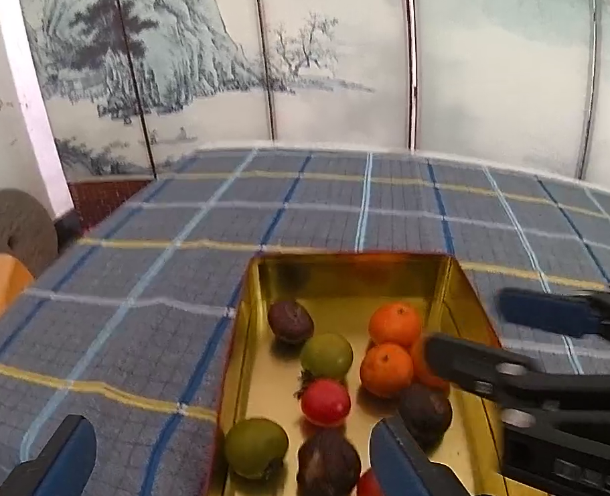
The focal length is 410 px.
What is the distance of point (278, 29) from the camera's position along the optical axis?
1128 millimetres

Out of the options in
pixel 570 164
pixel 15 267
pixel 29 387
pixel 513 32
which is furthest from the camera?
pixel 570 164

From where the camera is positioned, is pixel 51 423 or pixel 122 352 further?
pixel 122 352

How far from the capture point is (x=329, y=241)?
0.450m

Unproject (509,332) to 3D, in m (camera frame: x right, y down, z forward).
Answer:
(0.182, 0.066, 0.324)

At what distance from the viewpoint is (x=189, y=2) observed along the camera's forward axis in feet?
3.730

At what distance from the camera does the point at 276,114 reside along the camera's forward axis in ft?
4.228

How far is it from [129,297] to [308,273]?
0.579 ft

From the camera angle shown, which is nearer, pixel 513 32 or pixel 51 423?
pixel 51 423

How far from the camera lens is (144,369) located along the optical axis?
291mm

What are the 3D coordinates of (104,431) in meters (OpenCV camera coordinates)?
(-0.136, 0.125, 0.237)

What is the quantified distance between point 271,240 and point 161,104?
1136mm

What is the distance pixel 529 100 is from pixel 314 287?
2.971 ft

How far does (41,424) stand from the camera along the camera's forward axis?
0.235m

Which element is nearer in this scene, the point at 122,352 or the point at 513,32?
the point at 122,352

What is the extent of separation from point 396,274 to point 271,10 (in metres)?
1.078

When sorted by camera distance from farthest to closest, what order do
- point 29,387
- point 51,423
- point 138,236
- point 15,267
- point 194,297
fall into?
point 15,267 → point 138,236 → point 194,297 → point 29,387 → point 51,423

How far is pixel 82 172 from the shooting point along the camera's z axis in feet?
5.164

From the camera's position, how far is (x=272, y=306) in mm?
313

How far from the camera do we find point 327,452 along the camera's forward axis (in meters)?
0.204

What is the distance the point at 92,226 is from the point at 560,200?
1.805m

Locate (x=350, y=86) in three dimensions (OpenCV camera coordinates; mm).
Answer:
(140, -452, 1093)

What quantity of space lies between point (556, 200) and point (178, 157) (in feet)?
4.149
